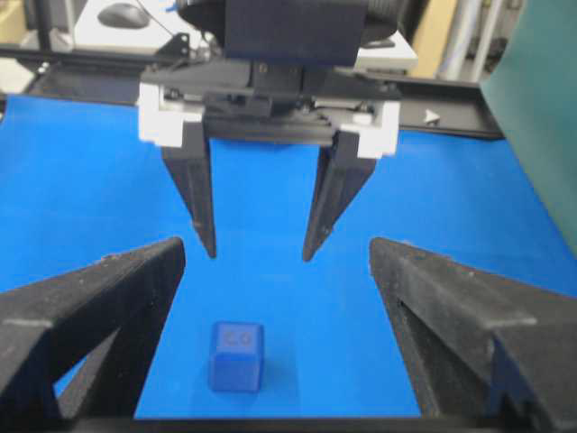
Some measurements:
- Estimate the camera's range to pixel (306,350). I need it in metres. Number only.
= 0.494
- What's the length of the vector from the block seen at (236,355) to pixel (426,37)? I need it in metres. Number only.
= 2.465
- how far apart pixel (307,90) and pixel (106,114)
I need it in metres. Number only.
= 0.557
